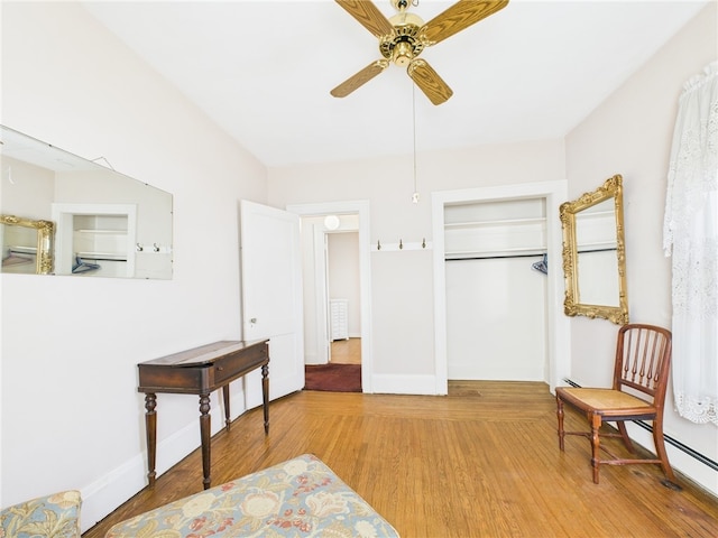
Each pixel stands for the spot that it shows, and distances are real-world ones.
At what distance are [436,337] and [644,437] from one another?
5.56 ft

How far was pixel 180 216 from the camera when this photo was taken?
2230 mm

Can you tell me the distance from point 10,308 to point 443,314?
313 cm

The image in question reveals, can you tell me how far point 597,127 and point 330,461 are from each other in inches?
135

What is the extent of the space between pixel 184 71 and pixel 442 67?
176cm

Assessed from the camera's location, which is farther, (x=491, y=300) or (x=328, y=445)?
(x=491, y=300)

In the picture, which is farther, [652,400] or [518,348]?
[518,348]

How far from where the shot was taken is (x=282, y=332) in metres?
3.27

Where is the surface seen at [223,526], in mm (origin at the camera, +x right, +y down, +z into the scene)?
(-454, 865, 1007)

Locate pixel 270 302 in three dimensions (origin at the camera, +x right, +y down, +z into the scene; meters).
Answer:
(-0.93, 0.35, 3.16)

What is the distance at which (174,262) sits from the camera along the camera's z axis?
2.15 m

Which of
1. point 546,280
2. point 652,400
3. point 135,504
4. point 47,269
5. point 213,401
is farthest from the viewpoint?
point 546,280

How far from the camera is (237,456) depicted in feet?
7.22

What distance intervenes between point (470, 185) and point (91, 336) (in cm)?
335

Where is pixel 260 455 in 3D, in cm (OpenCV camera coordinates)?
(-73, 138, 221)

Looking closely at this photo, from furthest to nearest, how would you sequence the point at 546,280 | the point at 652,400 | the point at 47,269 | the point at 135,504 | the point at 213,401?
the point at 546,280 → the point at 213,401 → the point at 652,400 → the point at 135,504 → the point at 47,269

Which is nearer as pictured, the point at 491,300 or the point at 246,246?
the point at 246,246

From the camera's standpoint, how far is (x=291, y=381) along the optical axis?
11.1 feet

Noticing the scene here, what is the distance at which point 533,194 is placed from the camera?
3.14 m

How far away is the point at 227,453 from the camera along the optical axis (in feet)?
7.37

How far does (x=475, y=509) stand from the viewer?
5.40ft

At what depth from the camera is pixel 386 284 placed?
3.39 metres

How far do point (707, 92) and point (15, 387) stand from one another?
3587 millimetres
